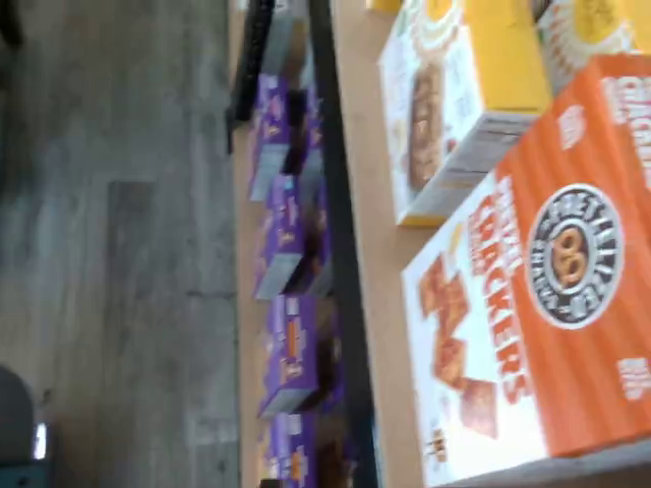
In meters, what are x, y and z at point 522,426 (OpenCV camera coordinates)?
(0.081, 0.074, 0.267)

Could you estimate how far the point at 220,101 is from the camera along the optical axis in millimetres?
1343

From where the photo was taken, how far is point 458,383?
0.325 m

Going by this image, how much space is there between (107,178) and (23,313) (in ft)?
0.996

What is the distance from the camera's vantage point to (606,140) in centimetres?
22.7

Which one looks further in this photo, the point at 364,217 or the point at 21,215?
the point at 21,215

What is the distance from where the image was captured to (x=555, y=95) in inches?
13.69

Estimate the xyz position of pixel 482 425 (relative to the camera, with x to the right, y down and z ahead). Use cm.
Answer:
(7.2, 8.3, 30.0)

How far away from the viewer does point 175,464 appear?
1.006m

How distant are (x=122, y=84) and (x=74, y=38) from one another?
0.157 m

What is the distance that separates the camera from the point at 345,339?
1.452 feet

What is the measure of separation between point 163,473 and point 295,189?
19.86 inches

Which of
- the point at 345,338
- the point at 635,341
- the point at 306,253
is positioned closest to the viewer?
the point at 635,341

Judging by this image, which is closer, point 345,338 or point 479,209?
point 479,209

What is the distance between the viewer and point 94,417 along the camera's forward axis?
1.004 metres

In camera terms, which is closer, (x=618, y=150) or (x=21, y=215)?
(x=618, y=150)

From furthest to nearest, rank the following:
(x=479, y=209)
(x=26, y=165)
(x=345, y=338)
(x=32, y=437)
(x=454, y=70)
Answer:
(x=26, y=165), (x=32, y=437), (x=345, y=338), (x=454, y=70), (x=479, y=209)

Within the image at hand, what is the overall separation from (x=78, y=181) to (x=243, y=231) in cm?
33.5

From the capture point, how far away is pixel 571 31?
0.339m

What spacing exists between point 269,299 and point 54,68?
688 millimetres

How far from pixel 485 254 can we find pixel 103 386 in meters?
0.886

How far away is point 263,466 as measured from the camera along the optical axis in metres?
0.895

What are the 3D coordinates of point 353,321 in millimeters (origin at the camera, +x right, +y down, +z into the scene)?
(14, 47, 433)
